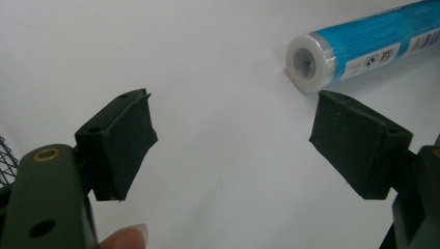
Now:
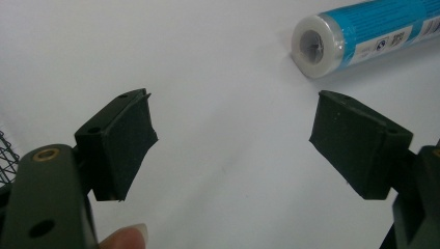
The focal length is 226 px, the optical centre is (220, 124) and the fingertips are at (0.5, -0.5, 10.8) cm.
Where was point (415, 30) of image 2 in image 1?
[403, 47]
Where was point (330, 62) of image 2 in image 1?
[323, 78]
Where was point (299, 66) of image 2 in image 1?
[293, 81]
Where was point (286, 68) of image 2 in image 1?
[281, 83]
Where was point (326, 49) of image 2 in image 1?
[318, 66]
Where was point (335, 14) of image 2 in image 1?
[326, 33]
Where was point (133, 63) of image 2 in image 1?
[132, 70]
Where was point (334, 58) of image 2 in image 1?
[326, 75]
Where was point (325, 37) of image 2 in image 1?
[316, 55]
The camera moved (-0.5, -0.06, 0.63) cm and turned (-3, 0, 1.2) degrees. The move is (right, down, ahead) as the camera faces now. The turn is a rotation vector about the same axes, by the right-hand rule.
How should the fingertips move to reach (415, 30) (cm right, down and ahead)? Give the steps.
Same point in image 1: (403, 47)
Lens distortion: small
Corrected for the turn = (403, 47) rotated by (3, 0, -1.2) degrees = (405, 30)
Shift in x = 405 − 415 = -10 px
Pixels from centre = 405 − 220 = 185 px
Depth = (focal length × move right − pixels from centre × move ahead) ÷ shift = (226 × (-0.5) − 185 × 0.63) ÷ (-10) = (-113 − 116.55) ÷ (-10) = -229.55 ÷ (-10) = 23.0 cm
Right of the camera ≈ 20.1 cm
Down from the camera ≈ -9.7 cm
From the fingertips = (right, down, depth) − fingertips = (20.1, -9.7, 23.0) − (0.5, -0.5, 10.8) = (19.6, -9.2, 12.2) cm
Would the fingertips close on that exact spot? no
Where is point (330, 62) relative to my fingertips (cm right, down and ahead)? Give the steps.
Same point in image 1: (323, 78)
Lens distortion: small
Corrected for the turn = (323, 78) rotated by (3, 0, -1.2) degrees = (323, 63)
Shift in x = 323 − 330 = -7 px, too small to triangulate
Depth ≈ 20.7 cm
Right of the camera = (x − centre x) × depth ÷ focal length = (330 − 220) × 20.7 ÷ 226 = 10.1 cm
Down from the camera = (y − centre y) × depth ÷ focal length = (62 − 124) × 20.7 ÷ 226 = -5.7 cm
From the fingertips = (right, down, depth) − fingertips = (10.1, -5.7, 20.7) − (0.5, -0.5, 10.8) = (9.6, -5.2, 9.9) cm
Would the fingertips close on that exact spot? no
